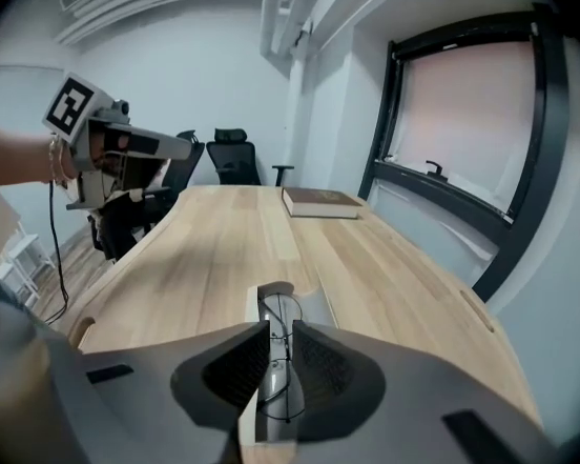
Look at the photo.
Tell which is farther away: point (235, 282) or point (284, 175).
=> Point (284, 175).
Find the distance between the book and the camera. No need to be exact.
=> 428 millimetres.
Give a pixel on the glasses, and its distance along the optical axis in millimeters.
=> I can't find the glasses in this picture.
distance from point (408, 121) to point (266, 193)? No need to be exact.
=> 916 millimetres.
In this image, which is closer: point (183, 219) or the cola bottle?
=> I can't tell, because I don't see any cola bottle.
